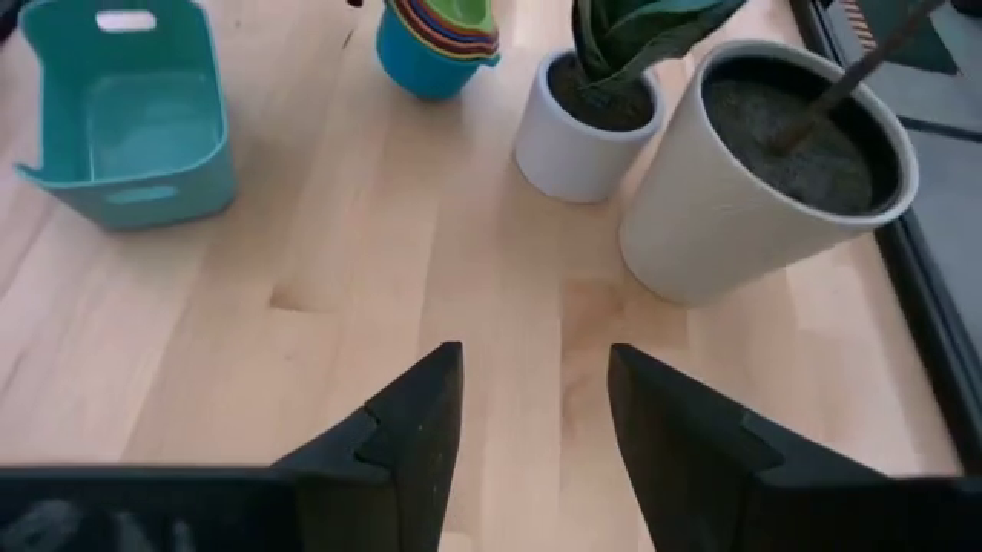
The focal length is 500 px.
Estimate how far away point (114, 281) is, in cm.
29.3
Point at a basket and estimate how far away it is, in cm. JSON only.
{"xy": [120, 69], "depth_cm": 34.1}
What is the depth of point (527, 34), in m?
0.48
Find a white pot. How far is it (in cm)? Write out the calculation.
Pixel: (574, 158)
Edges: (525, 112), (642, 147)
Size in the image = sqrt((642 - 525)^2 + (147 - 112)^2) = 122 px
Physical size: about 8.8 cm
Distance = focal length * physical size / size in the image = 500 * 8.8 / 122 = 36.1 cm
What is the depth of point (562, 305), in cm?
34.7
